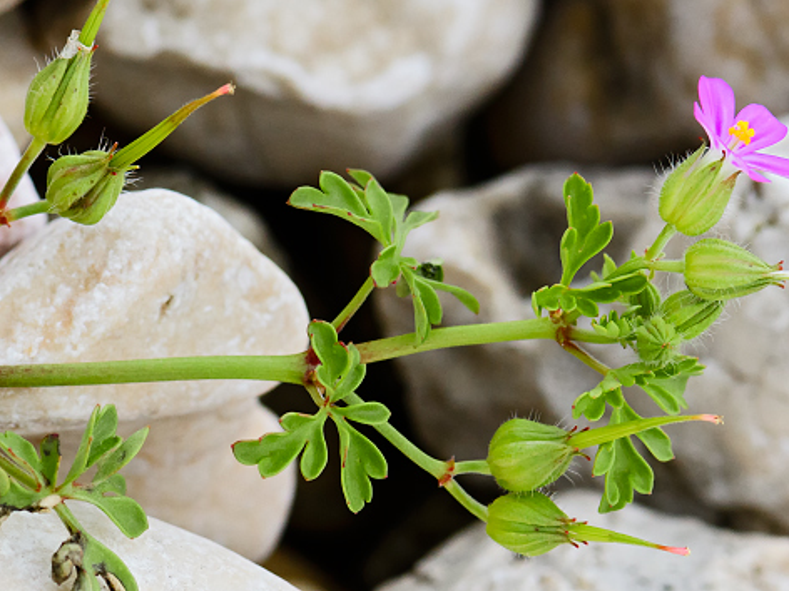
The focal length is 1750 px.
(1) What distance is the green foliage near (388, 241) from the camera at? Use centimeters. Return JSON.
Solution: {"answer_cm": 15.3}
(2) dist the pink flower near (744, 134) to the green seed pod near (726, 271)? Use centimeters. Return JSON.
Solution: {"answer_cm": 1.3}
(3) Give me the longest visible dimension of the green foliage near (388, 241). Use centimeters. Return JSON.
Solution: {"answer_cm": 1.8}
